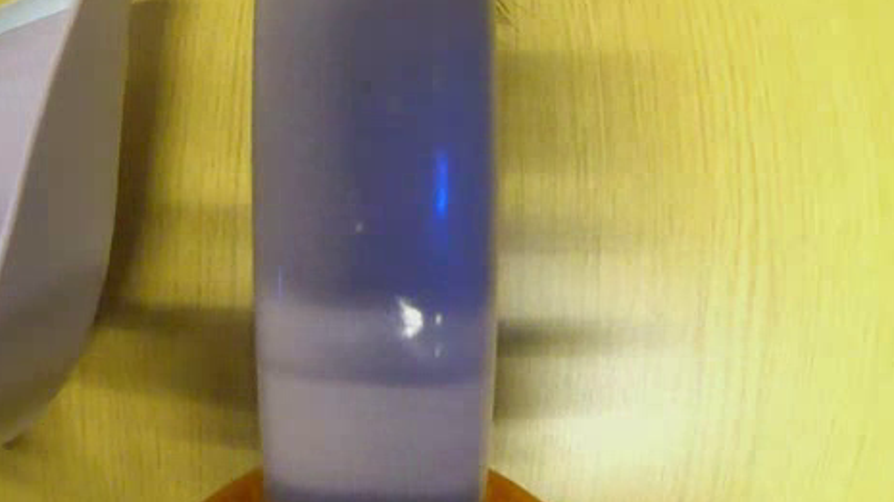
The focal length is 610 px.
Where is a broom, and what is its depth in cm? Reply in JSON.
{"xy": [372, 258], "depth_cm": 8.4}
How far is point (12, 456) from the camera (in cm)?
19.0
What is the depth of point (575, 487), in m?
0.157
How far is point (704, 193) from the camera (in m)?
0.152
